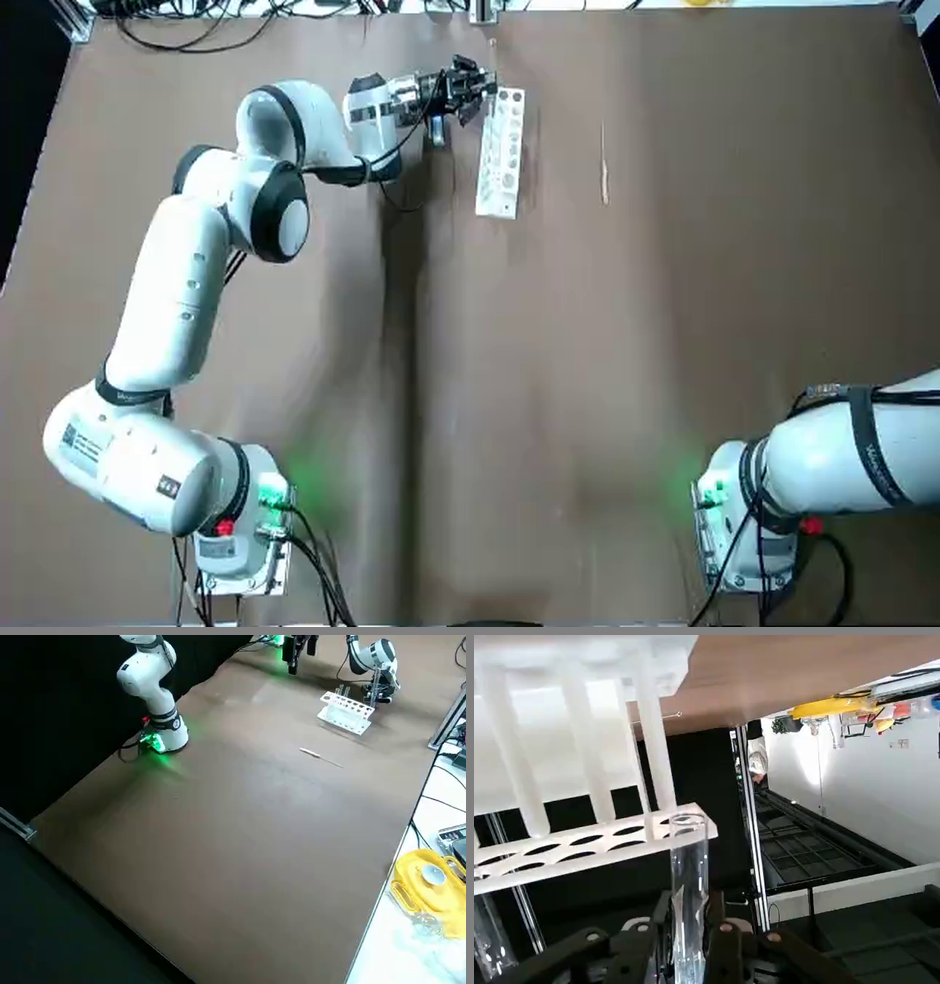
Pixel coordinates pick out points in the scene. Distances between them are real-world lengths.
Next, the distance between the spot at (651,754) and the spot at (571,877). Reply in plain English. -> The direct distance between the spot at (651,754) and the spot at (571,877) works out to 142.2 cm.
Quick one: depth of the spot at (700,778)? Reply in plain English. -> Seen from the camera, the spot at (700,778) lies at a depth of 131.8 cm.
For this image, determine the depth of the spot at (504,677). Reply in plain English. -> As far as I can tell, the spot at (504,677) is 11.0 cm from the camera.
Could you check which is nearer to the camera, the spot at (571,877) or the spot at (923,689)? Reply in plain English. -> Weighing the spot at (571,877) against the spot at (923,689) for camera distance, the nearer is the spot at (923,689).
What's the camera depth reading for the spot at (651,754)? Reply in plain English. -> As far as I can tell, the spot at (651,754) is 12.9 cm from the camera.
Which of the two, the spot at (850,718) or the spot at (928,691), is further from the camera? Reply in plain English. -> Checking the spot at (850,718) against the spot at (928,691), the farther from the camera turns out to be the spot at (850,718).
Straight-line distance, the spot at (923,689) to the spot at (504,677)? Reply in plain English. -> A straight line from the spot at (923,689) to the spot at (504,677) would be 65.1 cm long.
